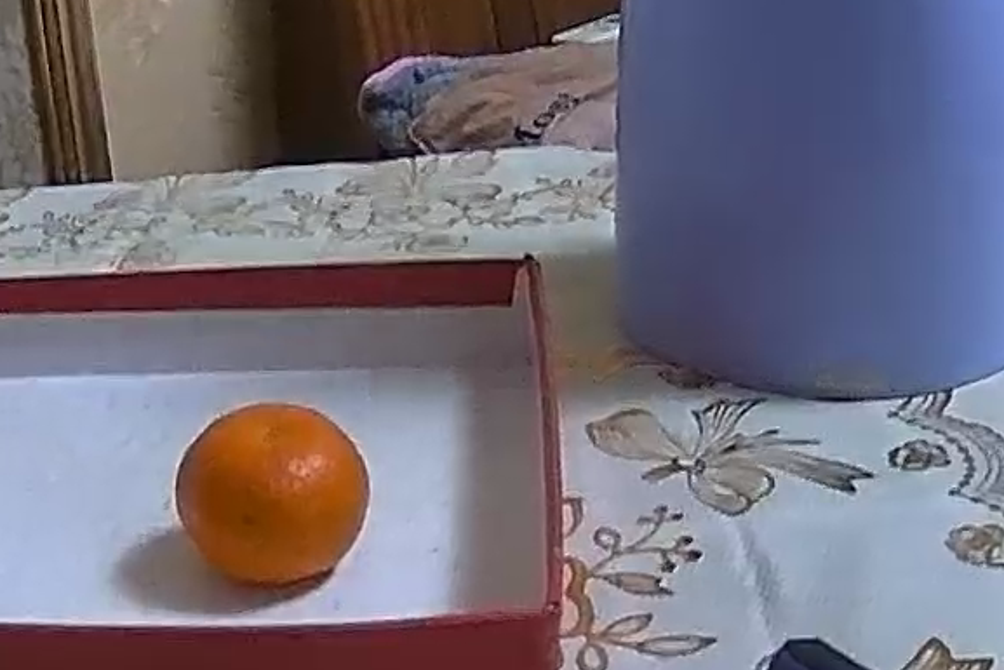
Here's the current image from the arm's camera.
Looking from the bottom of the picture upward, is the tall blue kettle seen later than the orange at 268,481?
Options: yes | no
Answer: yes
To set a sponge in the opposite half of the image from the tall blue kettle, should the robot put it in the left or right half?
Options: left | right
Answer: left
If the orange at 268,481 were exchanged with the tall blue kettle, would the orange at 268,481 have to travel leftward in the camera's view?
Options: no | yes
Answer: no
